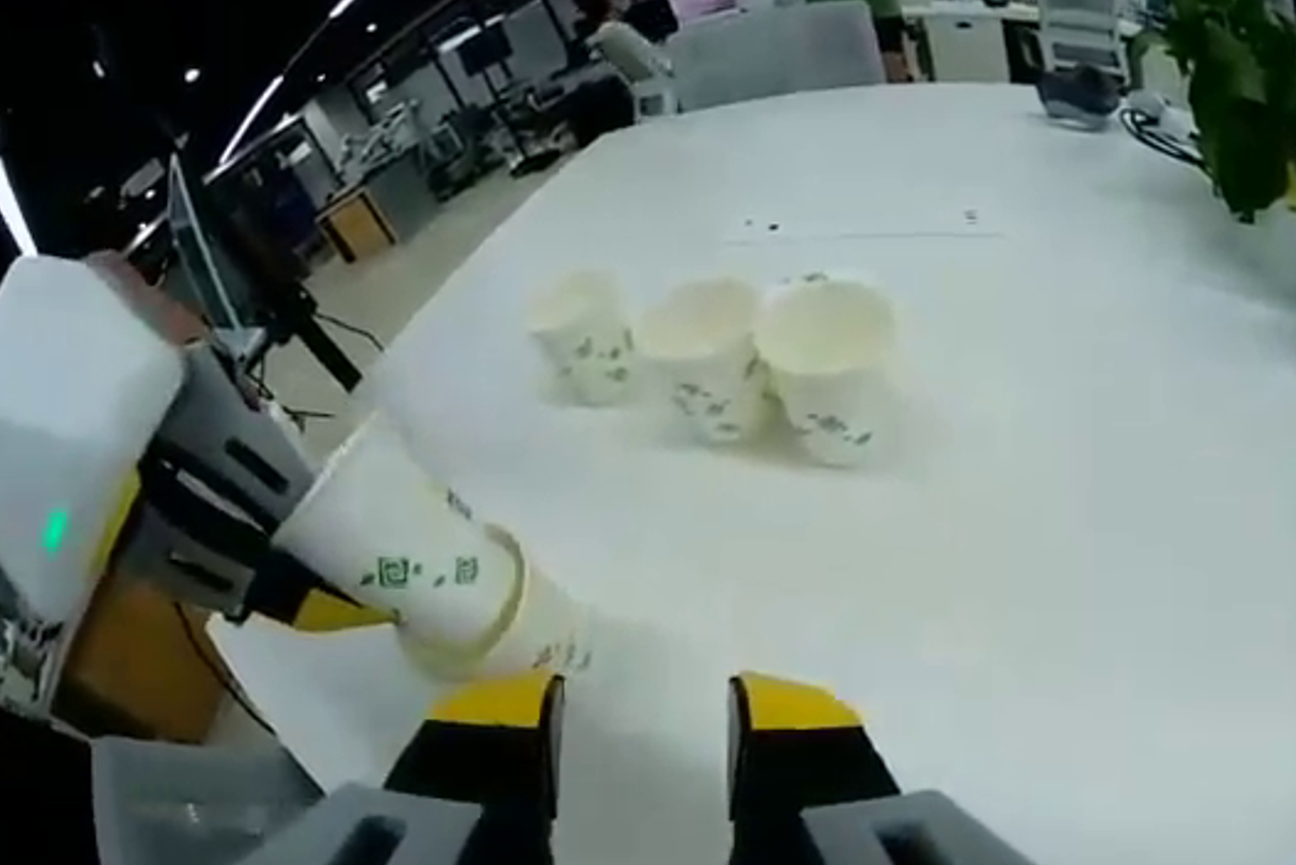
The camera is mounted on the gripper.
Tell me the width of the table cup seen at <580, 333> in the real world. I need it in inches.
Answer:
Something like 2.4 inches.
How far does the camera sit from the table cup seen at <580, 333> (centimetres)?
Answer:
The table cup seen at <580, 333> sits about 33.8 centimetres away.
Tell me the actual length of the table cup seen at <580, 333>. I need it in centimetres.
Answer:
Around 9.9 centimetres, longest side.
